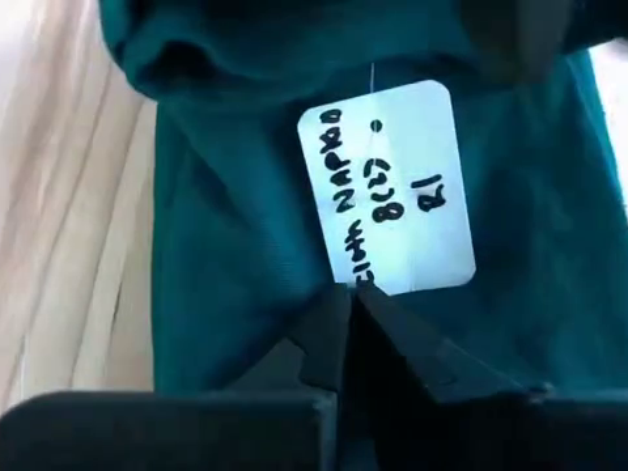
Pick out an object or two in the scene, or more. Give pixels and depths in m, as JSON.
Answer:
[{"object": "white handwritten tag", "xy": [391, 185], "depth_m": 0.104}]

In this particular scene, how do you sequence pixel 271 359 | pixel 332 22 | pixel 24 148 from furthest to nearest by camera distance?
pixel 24 148 → pixel 332 22 → pixel 271 359

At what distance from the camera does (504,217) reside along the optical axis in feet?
0.348

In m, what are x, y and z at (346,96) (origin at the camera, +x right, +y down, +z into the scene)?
(0.008, -0.034, 0.102)

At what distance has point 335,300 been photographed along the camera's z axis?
92 millimetres

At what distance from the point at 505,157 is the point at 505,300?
0.036 meters

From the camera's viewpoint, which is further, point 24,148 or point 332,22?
point 24,148

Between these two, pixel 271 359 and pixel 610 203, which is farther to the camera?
pixel 610 203

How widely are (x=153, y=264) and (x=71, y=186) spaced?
37mm

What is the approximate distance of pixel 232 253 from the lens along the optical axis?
10.7 cm

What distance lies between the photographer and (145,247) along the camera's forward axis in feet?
0.393

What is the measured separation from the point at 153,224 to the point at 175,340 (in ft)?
0.104

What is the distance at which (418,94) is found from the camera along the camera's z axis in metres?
0.099

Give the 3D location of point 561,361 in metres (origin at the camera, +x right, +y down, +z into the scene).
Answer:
(0.061, 0.031, 0.101)

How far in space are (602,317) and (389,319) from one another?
0.058 meters

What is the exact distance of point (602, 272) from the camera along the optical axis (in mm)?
100

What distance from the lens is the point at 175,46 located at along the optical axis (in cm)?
10.0

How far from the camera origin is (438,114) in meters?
0.099
